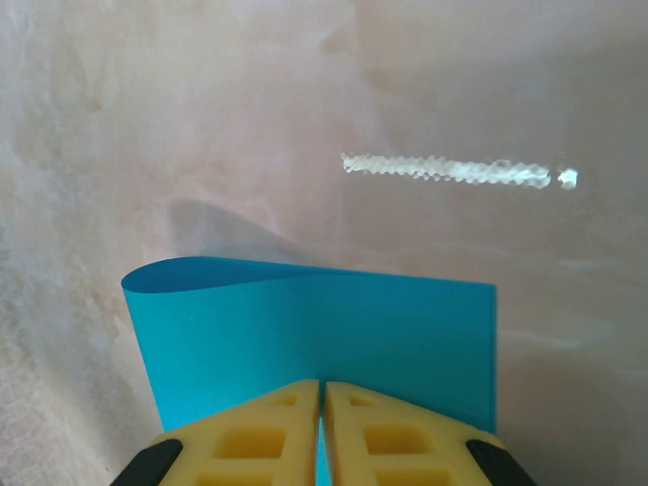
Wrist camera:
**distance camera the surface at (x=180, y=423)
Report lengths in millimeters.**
~131 millimeters

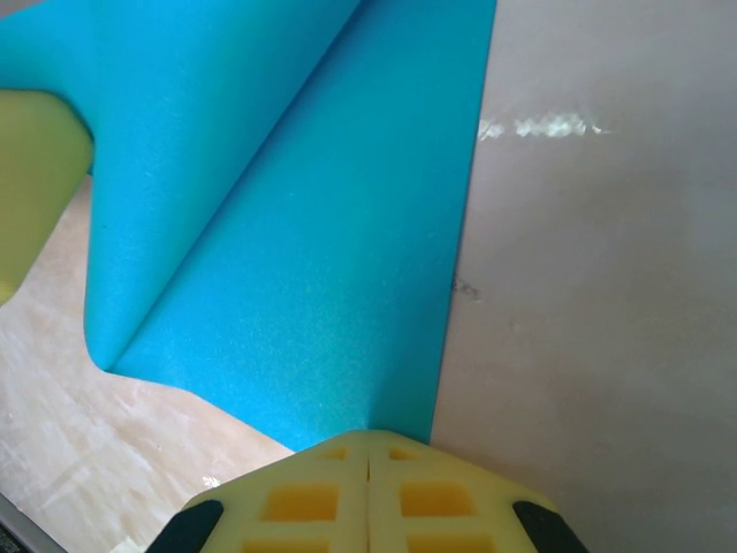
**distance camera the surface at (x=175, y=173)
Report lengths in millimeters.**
~78 millimeters

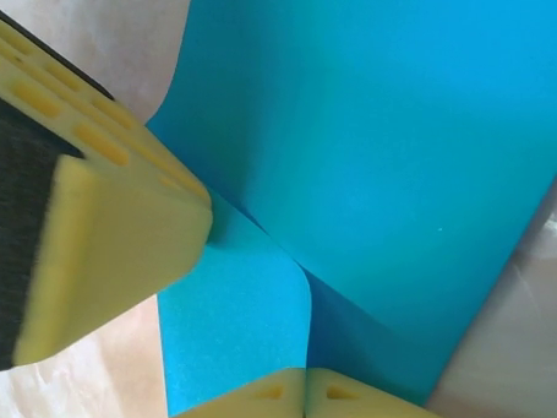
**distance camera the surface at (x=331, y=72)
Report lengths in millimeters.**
~93 millimeters

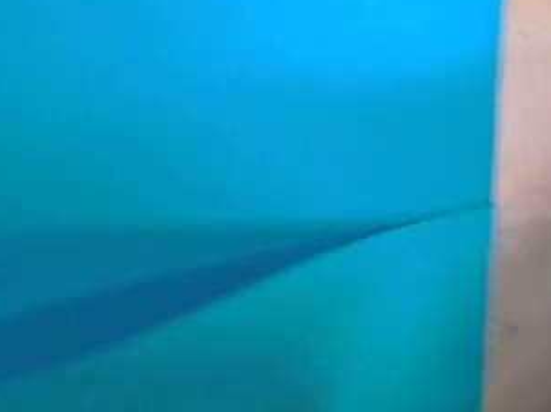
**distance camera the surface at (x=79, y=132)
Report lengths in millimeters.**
~73 millimeters

